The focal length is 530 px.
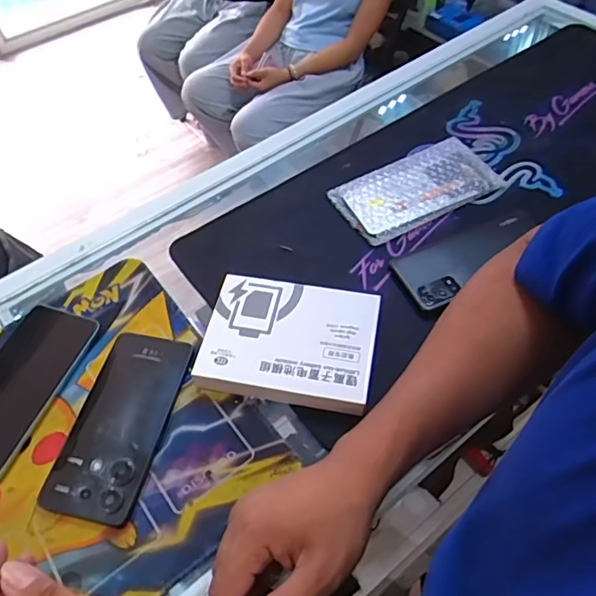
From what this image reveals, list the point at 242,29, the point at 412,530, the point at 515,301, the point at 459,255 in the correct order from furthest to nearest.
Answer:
the point at 242,29 > the point at 412,530 > the point at 459,255 > the point at 515,301

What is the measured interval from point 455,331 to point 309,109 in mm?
1349

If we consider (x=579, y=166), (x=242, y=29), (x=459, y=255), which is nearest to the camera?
(x=459, y=255)

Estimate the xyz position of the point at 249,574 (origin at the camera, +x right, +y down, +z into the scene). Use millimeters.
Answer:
(-29, 169, 326)

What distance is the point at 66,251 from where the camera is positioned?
0.573m

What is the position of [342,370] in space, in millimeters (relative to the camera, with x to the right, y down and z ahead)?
(37, 61, 448)

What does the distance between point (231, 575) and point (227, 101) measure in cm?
166.1

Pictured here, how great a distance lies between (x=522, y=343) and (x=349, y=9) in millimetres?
1488

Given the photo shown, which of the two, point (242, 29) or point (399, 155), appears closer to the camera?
point (399, 155)

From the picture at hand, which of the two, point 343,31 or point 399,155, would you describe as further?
point 343,31

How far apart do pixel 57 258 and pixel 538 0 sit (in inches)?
31.26

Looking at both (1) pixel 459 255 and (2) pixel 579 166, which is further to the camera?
(2) pixel 579 166

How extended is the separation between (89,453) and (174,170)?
2049 millimetres

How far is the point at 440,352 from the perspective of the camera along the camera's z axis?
41.9 centimetres

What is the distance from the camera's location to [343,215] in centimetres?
58.2

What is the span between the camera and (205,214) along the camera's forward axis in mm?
651

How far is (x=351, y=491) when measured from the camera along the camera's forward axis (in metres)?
0.356

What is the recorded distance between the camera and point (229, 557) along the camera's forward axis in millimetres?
332

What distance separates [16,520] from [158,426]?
0.123m

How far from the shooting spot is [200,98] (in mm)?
1746

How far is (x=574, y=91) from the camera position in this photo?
68.8 centimetres

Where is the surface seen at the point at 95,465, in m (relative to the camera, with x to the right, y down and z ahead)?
(-0.159, 0.132, 0.419)

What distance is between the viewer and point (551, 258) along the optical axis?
37.6 centimetres
